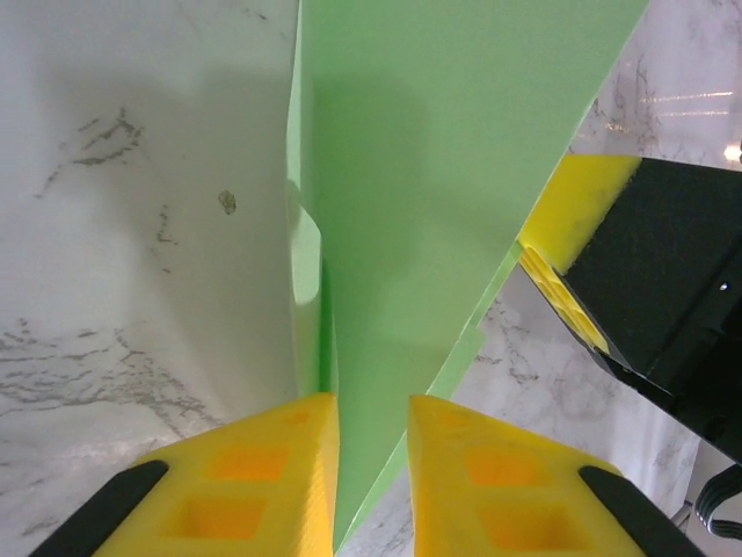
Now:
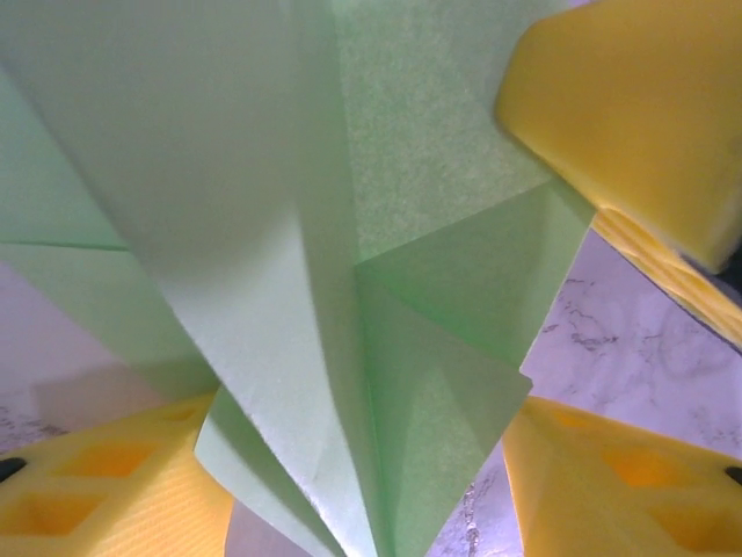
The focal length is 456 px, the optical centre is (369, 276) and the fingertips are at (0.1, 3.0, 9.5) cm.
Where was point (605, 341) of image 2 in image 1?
[530, 378]
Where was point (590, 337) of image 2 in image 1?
[521, 372]
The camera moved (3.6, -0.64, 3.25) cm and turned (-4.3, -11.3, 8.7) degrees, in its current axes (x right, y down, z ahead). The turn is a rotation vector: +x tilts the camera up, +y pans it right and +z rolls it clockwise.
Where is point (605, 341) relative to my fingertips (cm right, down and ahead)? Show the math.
Same point in image 1: (530, 378)
Lens distortion: small
Without the rotation = (530, 378) rotated by (4.3, 11.3, -8.7) degrees = (650, 316)
Disparity in x = 650 - 605 = 45 px
Pixels from centre = 650 - 369 = 281 px
Depth = (focal length · move right - pixels from centre · move ahead) / disparity = (456 · 3.6 - 281 · 3.25) / 45 = (1641.6 - 913.25) / 45 = 728.35 / 45 = 16.2 cm
Right of the camera = (x - centre x) · depth / focal length = (605 - 369) · 16.2 / 456 = 8.4 cm
Down from the camera = (y - centre y) · depth / focal length = (341 - 276) · 16.2 / 456 = 2.3 cm
Offset = (right, down, depth) - fingertips = (8.4, 2.3, 16.2) - (0.1, 3.0, 9.5) = (8.3, -0.7, 6.7) cm
Is that point where the fingertips would close? no
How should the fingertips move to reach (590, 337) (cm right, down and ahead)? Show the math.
Same point in image 1: (521, 372)
Lens distortion: small
Without the rotation = (521, 372) rotated by (4.3, 11.3, -8.7) degrees = (638, 311)
Disparity in x = 638 - 590 = 48 px
Pixels from centre = 638 - 369 = 269 px
Depth = (focal length · move right - pixels from centre · move ahead) / disparity = (456 · 3.6 - 269 · 3.25) / 48 = (1641.6 - 874.25) / 48 = 767.35 / 48 = 16.0 cm
Right of the camera = (x - centre x) · depth / focal length = (590 - 369) · 16.0 / 456 = 7.8 cm
Down from the camera = (y - centre y) · depth / focal length = (337 - 276) · 16.0 / 456 = 2.1 cm
Offset = (right, down, depth) - fingertips = (7.8, 2.1, 16.0) - (0.1, 3.0, 9.5) = (7.7, -0.9, 6.5) cm
Is that point where the fingertips would close? no
